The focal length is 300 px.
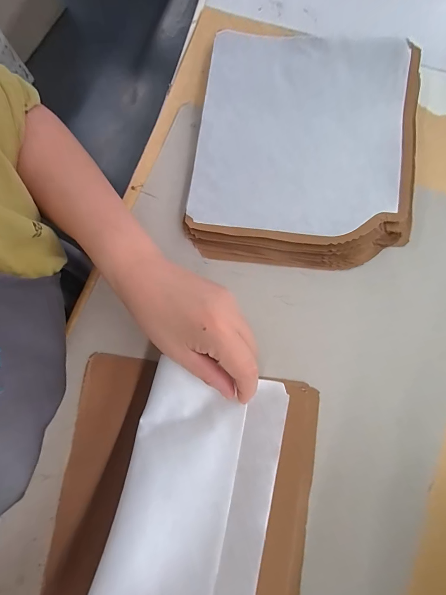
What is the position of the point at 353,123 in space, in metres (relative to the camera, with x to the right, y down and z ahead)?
(0.140, -0.187, 0.326)

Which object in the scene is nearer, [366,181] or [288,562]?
[288,562]

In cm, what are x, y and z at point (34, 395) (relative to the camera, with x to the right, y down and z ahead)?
(-12.9, 6.7, 20.8)

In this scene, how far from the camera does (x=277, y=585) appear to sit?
0.259 meters

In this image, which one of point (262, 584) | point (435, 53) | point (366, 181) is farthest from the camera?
point (435, 53)

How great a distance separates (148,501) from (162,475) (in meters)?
0.019

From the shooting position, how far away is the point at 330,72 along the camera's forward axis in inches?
12.95

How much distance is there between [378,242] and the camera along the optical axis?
0.313 m

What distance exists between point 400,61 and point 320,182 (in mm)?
167

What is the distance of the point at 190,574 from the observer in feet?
0.690

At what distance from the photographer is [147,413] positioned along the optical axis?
0.257 m

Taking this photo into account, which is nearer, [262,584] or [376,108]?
[262,584]

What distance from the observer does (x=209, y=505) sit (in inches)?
8.99

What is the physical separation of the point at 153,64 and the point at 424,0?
3.837 feet

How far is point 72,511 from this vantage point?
0.270m

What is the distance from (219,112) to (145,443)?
0.328 m

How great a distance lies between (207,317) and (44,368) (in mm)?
125

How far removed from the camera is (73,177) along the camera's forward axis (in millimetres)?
259

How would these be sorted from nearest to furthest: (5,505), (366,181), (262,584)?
(5,505) < (262,584) < (366,181)

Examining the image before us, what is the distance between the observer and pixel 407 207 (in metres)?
0.305

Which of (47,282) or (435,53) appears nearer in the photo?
(47,282)

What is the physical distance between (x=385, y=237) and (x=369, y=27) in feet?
0.843

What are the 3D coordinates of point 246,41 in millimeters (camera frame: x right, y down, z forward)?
(26, -284, 337)
